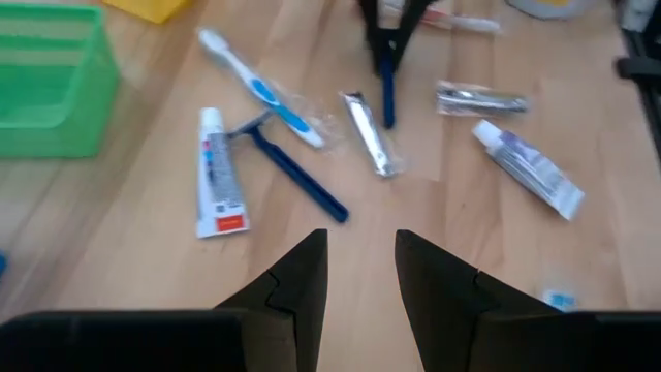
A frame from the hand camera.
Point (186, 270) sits 230 mm from the camera.
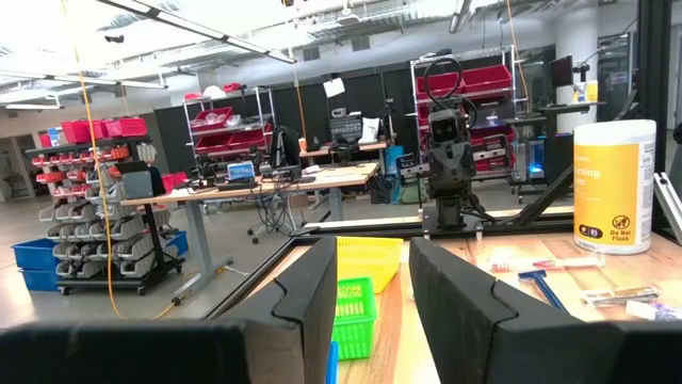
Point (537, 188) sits 3752 mm from the camera.
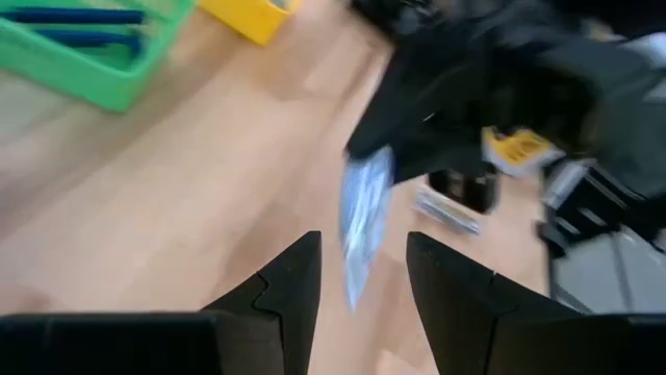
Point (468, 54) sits 162 mm from the camera.
